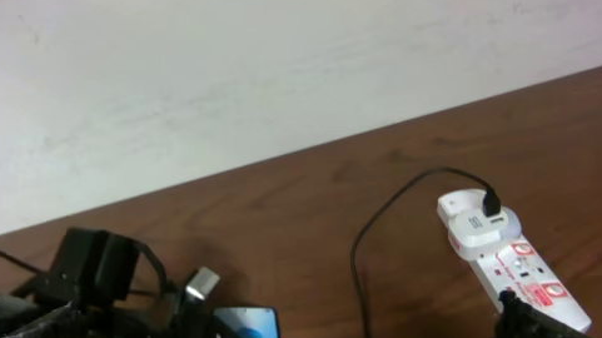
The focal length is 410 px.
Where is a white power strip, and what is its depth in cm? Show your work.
Position in the image: (510, 268)
Edge pixels: (483, 287), (534, 247)
Apparent span = sqrt((534 - 483)^2 + (287 - 247)^2) = 65 px
Physical span: about 7.1 cm
Distance from the camera = focal length * physical span / apparent span = 410 * 7.1 / 65 = 44.8 cm
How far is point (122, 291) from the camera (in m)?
0.375
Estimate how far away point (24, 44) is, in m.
0.530
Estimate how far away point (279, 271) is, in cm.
53.5
